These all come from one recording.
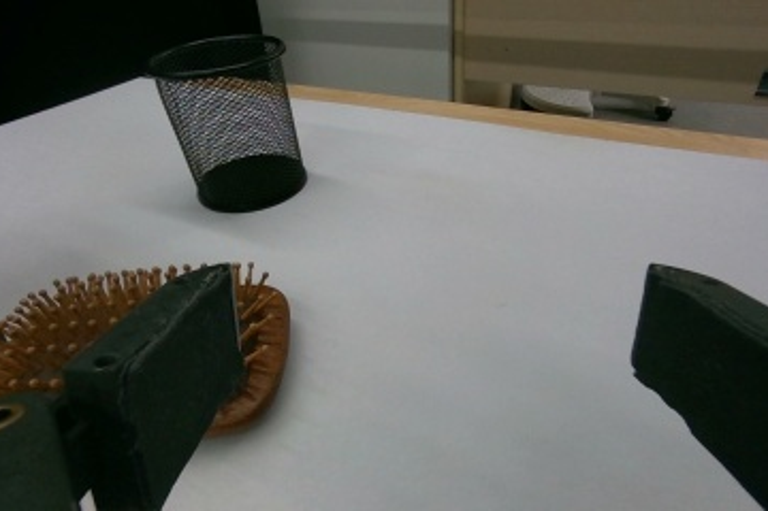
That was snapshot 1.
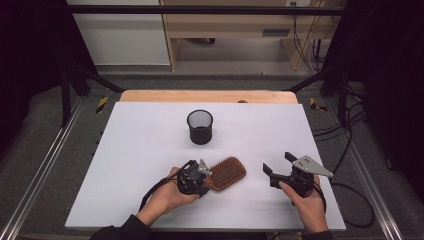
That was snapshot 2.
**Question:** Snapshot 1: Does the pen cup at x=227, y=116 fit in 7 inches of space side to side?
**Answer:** Yes.

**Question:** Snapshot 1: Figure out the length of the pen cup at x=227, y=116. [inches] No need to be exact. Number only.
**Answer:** 5

